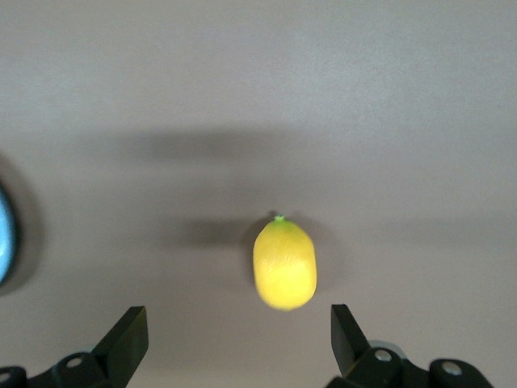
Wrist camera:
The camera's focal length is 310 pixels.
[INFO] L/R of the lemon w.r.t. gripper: right
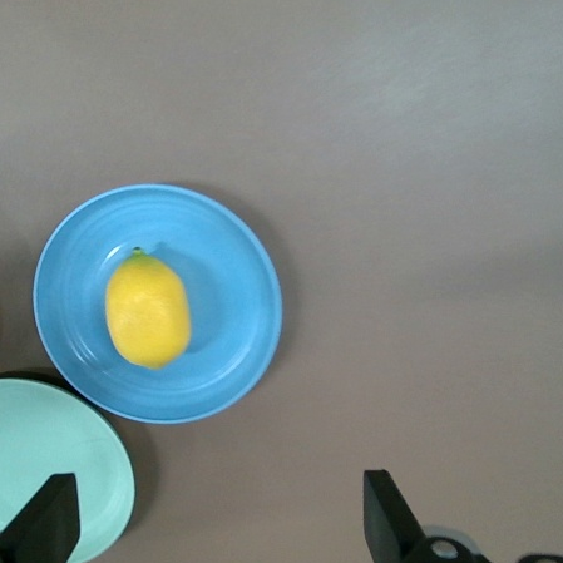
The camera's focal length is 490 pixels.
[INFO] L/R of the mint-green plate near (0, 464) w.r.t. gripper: left
